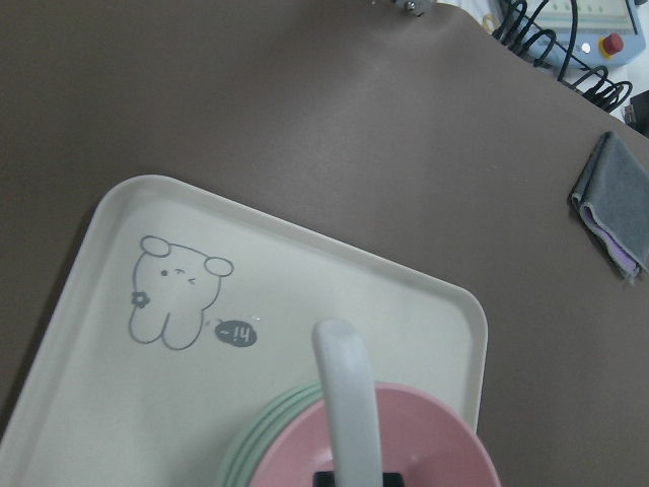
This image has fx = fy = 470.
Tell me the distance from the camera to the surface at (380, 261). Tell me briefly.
Maybe 36.1 centimetres.
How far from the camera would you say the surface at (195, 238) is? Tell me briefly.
About 30.6 centimetres.
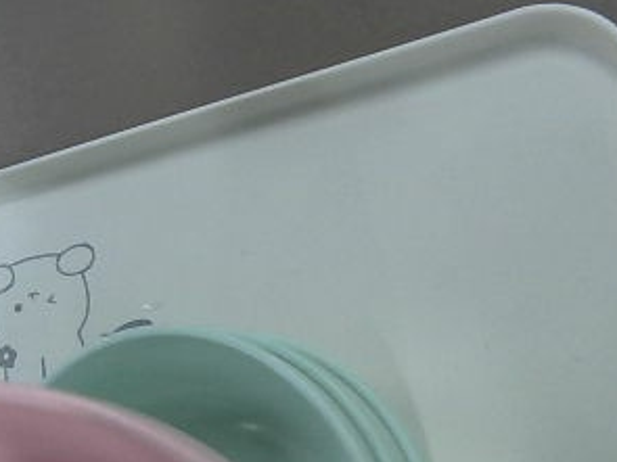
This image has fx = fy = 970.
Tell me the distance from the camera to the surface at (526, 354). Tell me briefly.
Maybe 30.7 centimetres.
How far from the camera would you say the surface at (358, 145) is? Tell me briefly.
About 34.4 centimetres.
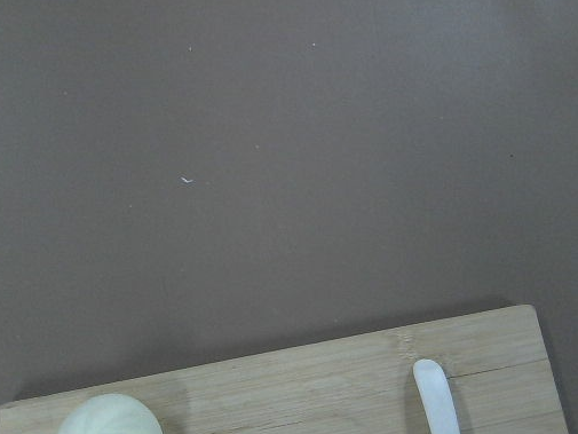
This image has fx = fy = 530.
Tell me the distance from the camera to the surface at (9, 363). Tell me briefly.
Maybe 32.0 centimetres.
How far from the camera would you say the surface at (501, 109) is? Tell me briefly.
About 37.9 centimetres.
